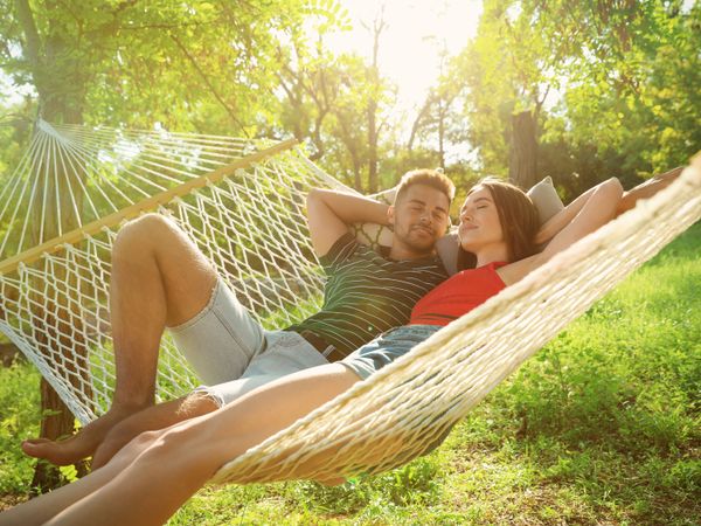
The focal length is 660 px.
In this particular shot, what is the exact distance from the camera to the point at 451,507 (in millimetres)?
1960

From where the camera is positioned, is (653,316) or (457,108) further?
(457,108)

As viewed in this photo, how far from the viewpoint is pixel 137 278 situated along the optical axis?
1412mm

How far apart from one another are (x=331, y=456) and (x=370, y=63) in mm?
10124

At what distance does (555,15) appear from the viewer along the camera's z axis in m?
3.60

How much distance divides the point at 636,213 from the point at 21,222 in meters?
5.82

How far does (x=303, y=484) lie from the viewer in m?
2.25

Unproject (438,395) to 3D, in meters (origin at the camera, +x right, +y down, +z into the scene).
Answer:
(0.15, 0.23, 1.14)

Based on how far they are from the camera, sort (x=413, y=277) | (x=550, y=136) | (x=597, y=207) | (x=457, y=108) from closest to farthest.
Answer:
(x=597, y=207), (x=413, y=277), (x=550, y=136), (x=457, y=108)

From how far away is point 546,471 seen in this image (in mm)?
2066

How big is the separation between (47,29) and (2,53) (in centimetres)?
64

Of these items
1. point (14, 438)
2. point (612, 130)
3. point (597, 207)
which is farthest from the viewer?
point (612, 130)

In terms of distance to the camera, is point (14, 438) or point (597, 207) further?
point (14, 438)

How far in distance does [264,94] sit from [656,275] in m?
2.99

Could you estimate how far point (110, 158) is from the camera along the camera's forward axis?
2.55m

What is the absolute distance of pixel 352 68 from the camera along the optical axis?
8.81m

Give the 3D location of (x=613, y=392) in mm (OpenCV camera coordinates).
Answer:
(931, 456, 2350)

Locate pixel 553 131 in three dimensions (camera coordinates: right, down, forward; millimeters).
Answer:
(2129, -1380, 6980)

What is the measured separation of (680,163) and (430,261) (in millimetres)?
8857

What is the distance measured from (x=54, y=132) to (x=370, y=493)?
5.18 ft

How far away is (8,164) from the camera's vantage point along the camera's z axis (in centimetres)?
562

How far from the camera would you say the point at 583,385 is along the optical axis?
245 cm
